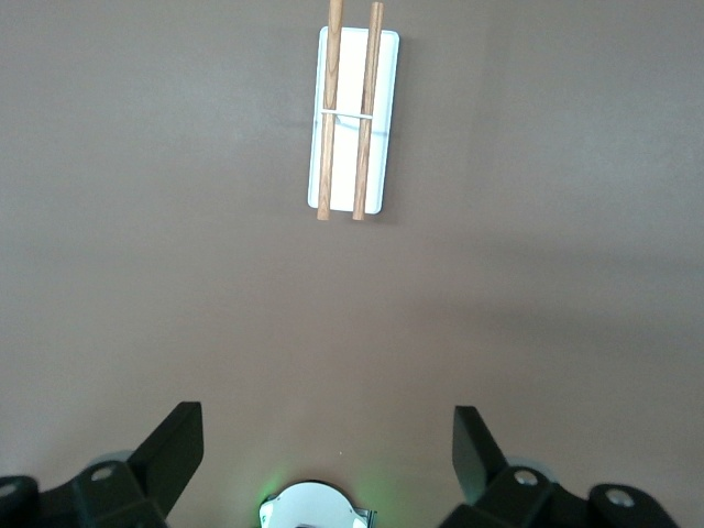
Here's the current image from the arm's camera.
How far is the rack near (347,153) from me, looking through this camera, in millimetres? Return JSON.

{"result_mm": 563}

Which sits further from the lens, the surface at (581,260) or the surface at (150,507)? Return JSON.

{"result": "surface at (581,260)"}

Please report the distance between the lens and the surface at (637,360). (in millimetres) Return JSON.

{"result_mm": 631}

